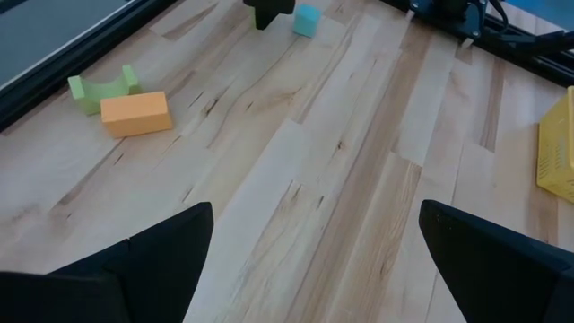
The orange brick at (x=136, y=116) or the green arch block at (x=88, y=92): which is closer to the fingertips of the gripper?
the orange brick
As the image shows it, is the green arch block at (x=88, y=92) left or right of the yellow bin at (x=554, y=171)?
left
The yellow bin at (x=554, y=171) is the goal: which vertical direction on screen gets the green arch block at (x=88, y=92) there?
down
